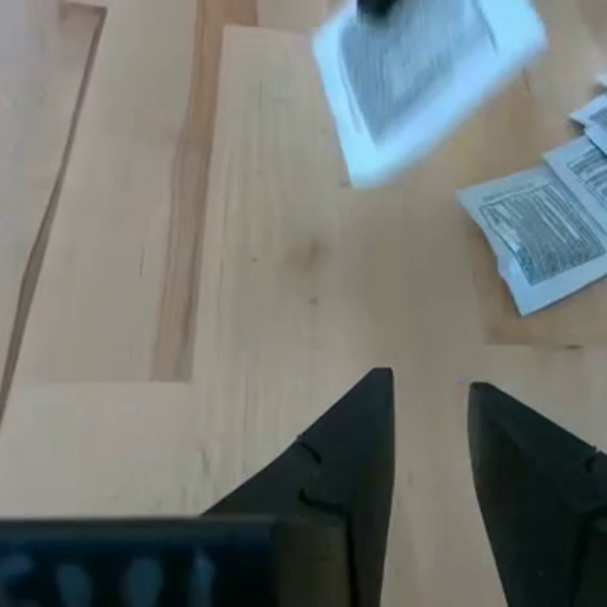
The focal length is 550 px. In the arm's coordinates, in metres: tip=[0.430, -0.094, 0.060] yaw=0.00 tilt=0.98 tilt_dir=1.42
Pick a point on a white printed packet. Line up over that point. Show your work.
White printed packet: at (555, 252)
Where the gripper would land: (382, 472)
Offset right in the image ≈ 0.059 m
Offset up in the image ≈ 0.079 m
Image right, in the arm's axes = (cos(yaw), sin(yaw)) = (cos(0.00), sin(0.00)) = (1.000, 0.000)
Image up, in the arm's axes = (-sin(yaw), cos(yaw)) = (0.000, 1.000)
Move = offset right × image right + offset up × image up = 0.059 × (1.000, 0.000) + 0.079 × (0.000, 1.000) = (0.059, 0.079) m
Target = tip + move = (0.430, -0.094) + (0.059, 0.079) = (0.489, -0.015) m
Length of the move = √(0.059² + 0.079²) = 0.099 m
Lined up already (within 0.02 m)? 0.099 ≥ 0.02, so no
